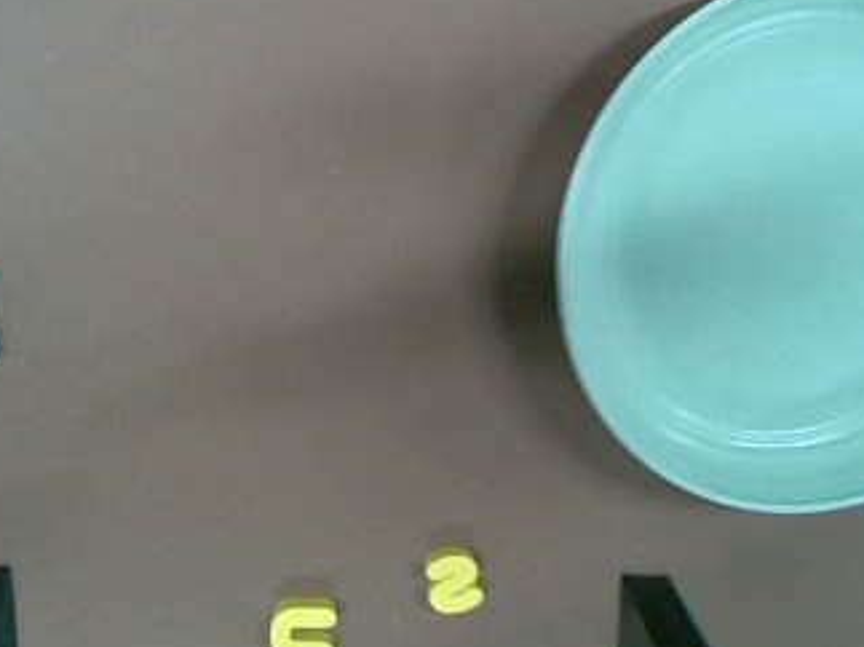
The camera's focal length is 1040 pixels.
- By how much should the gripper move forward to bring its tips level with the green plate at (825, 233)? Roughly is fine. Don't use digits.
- Twenty-two centimetres.
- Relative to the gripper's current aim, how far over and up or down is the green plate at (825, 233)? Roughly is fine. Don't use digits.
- Right by seventeen centimetres, up by three centimetres.
